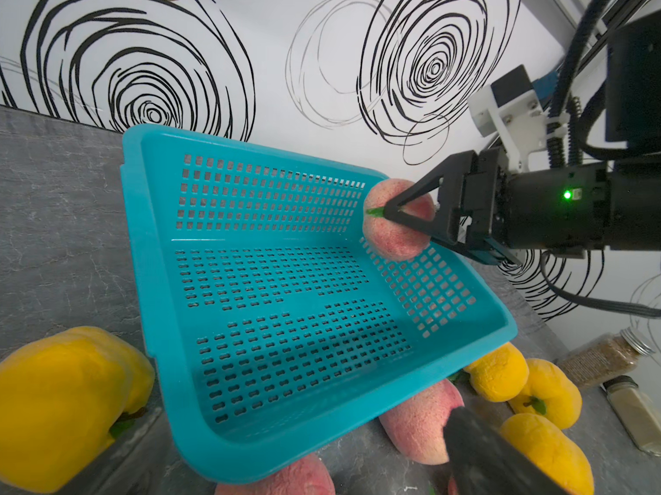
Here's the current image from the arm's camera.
Of the spot at (212, 382) and the spot at (648, 206), the more remote from the camera is the spot at (212, 382).
The range from the camera to the spot at (76, 378) is 5.2 in.
Out of the spot at (69, 176) and the spot at (444, 455), the one further from the camera is the spot at (69, 176).
Measured point to point, the spot at (302, 247) and the spot at (212, 382) are 8.4 in apart.
The spot at (69, 176) lies at a distance from the spot at (444, 455) of about 17.3 in.
The camera's distance to the spot at (302, 247) comes out to 16.0 in.
Along the camera's viewing axis, the spot at (361, 195) is 17.4 in out.
Between the spot at (648, 206) and the spot at (361, 195), the distance is 11.6 in.
